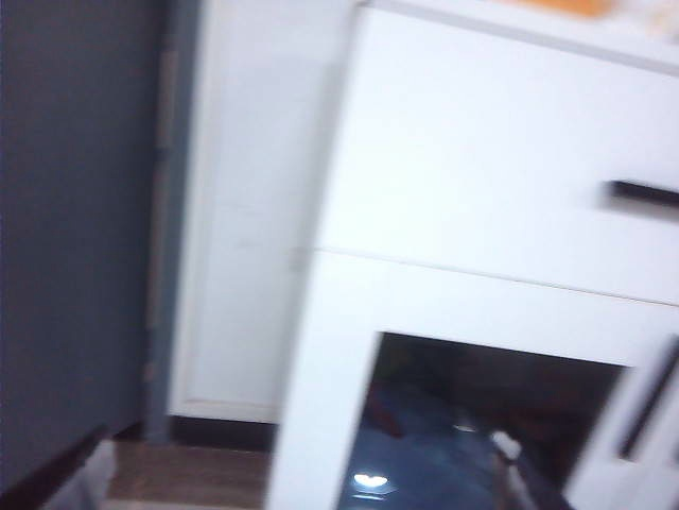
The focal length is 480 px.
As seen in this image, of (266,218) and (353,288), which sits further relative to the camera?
(266,218)

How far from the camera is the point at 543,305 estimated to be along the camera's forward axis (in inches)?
17.33

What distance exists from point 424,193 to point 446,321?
0.123 m

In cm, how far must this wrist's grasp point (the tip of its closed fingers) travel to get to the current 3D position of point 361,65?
31.6

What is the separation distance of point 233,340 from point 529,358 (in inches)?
33.91

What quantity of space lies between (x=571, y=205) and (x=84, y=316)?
997mm

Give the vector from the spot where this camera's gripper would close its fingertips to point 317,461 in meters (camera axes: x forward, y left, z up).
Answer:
(0.394, 0.022, -0.170)

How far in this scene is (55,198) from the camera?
87.8cm

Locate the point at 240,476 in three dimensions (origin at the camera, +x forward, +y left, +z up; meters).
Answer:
(1.283, 0.287, -0.583)

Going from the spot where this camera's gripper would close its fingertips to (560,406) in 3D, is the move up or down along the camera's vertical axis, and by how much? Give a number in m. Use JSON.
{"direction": "down", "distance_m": 0.120}

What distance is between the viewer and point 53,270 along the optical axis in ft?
3.061

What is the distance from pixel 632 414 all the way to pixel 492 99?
0.357 meters

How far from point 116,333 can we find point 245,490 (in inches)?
20.42

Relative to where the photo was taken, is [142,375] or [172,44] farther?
[142,375]

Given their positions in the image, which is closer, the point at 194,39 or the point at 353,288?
the point at 353,288

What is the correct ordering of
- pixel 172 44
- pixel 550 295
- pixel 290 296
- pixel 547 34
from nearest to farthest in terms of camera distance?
pixel 547 34 < pixel 550 295 < pixel 172 44 < pixel 290 296

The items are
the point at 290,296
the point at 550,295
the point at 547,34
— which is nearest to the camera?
the point at 547,34

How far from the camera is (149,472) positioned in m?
1.246

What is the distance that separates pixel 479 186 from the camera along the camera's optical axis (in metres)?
0.394

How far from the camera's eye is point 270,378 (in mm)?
1264

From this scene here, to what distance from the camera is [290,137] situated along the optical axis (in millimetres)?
1030

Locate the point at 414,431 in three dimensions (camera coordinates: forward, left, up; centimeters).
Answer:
(79.3, -10.8, -28.8)

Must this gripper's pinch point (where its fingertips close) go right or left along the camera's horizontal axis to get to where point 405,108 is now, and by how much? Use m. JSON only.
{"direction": "right", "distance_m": 0.053}

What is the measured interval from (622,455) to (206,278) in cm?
90.9

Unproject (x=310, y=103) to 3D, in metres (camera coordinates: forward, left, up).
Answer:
(1.003, 0.080, 0.318)

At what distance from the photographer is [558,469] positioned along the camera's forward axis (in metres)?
0.541

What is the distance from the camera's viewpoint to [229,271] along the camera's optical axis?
114.4 centimetres
